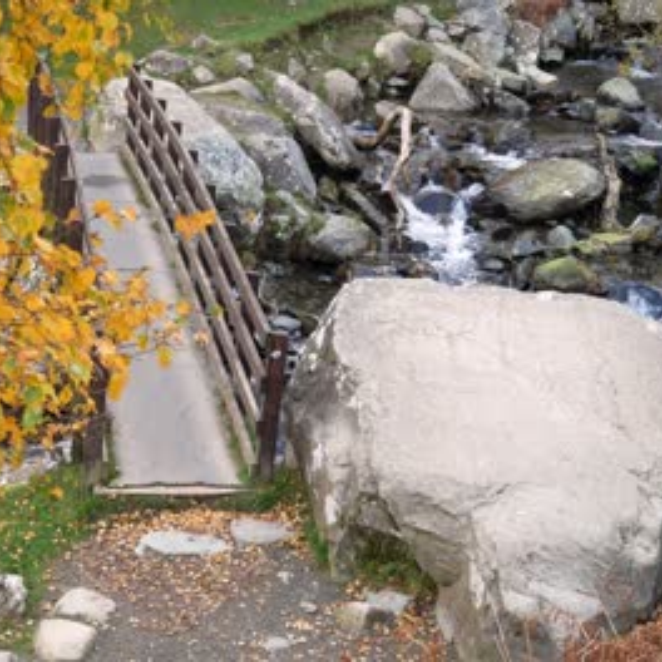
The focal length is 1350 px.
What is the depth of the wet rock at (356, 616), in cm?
929.7
